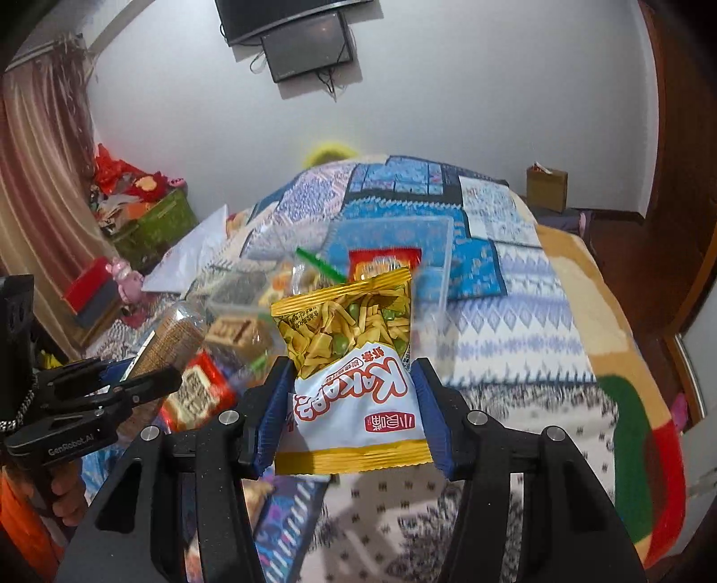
### Estimate the distance that separates point <410, 79> and point <395, 522>.
(A) 144 centimeters
(B) 1085 centimeters
(C) 554 centimeters
(D) 283 centimeters
A

### distance from point <317, 225> to point <492, 433>?
(A) 48 centimeters
(B) 92 centimeters
(C) 179 centimeters
(D) 349 centimeters
A

### Check which of point <325, 143> and point <317, 225> is farther from the camera.
(A) point <325, 143>
(B) point <317, 225>
A

### Compared with point <492, 433>, is point <410, 79> farther from the camera?
(A) Yes
(B) No
A

### Out of point <540, 320> and point <343, 154>, which is closer in?
(A) point <540, 320>
(B) point <343, 154>
A

### For this image, determine the depth of point <395, 522>.
(A) 39 centimeters
(B) 65 centimeters
(C) 14 centimeters
(D) 23 centimeters
C

